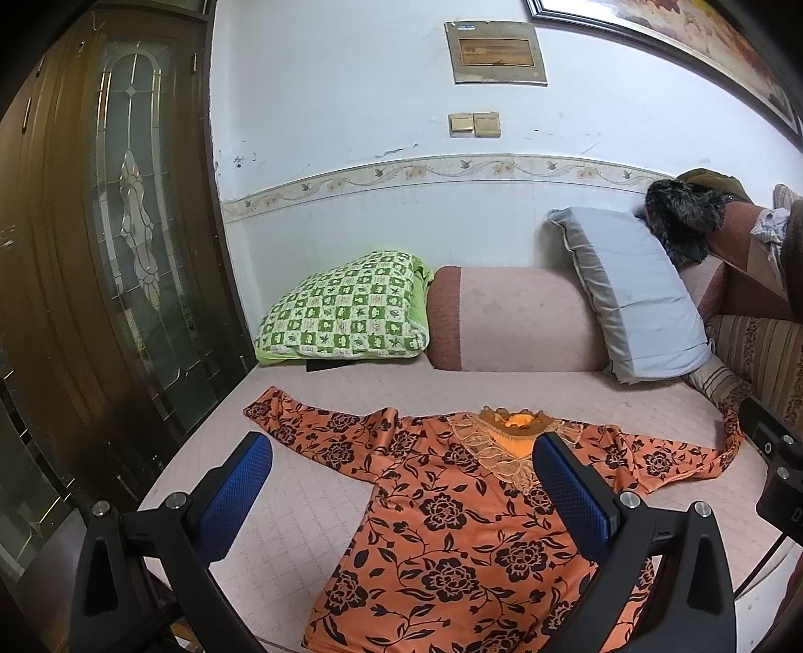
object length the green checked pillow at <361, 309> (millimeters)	480
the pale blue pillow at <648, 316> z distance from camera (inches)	23.0
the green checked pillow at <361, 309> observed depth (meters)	0.816
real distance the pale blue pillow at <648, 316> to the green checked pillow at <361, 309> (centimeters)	76.9
